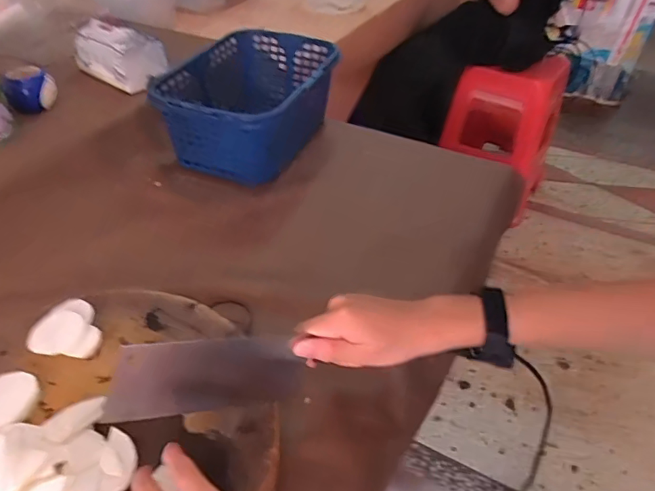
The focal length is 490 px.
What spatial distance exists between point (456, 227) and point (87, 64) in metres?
0.741

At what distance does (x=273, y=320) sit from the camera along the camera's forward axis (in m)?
0.592

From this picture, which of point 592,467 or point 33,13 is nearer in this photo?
point 33,13

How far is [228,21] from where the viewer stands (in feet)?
4.750

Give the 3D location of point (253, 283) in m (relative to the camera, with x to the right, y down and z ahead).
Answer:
(-0.094, 0.049, 0.622)

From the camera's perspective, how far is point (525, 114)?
1.697 m

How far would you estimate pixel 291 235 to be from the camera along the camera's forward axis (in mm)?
927

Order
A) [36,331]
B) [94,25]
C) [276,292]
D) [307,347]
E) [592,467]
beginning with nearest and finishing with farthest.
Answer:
[307,347]
[36,331]
[276,292]
[94,25]
[592,467]

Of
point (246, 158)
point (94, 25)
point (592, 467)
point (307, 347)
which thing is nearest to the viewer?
point (307, 347)

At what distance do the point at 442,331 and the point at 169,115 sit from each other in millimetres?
514

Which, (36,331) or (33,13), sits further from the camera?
(33,13)

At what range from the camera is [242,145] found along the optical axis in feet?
2.440

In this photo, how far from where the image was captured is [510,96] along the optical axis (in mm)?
1652

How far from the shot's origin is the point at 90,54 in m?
0.858

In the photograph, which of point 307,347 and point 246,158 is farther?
point 246,158

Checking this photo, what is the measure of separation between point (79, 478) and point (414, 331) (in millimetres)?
310

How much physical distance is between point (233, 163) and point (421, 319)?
1.417ft

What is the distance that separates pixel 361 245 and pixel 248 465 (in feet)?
1.851

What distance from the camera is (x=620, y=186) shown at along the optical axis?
2180 mm

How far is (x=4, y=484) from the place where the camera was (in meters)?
0.339

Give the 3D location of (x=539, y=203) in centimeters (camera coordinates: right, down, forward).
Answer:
(84.1, -16.6, 201.1)

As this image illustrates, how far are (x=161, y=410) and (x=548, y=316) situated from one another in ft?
1.160

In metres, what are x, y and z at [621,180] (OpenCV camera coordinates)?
(1.271, -0.283, 2.212)
